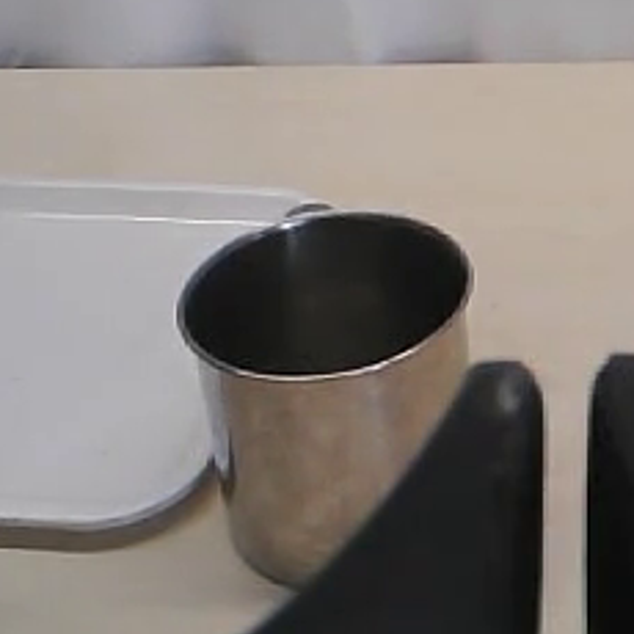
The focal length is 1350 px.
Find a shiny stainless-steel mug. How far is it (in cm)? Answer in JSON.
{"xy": [321, 323], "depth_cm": 43.0}
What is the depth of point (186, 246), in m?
0.561
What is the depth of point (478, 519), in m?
0.087
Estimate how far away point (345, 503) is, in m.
0.371
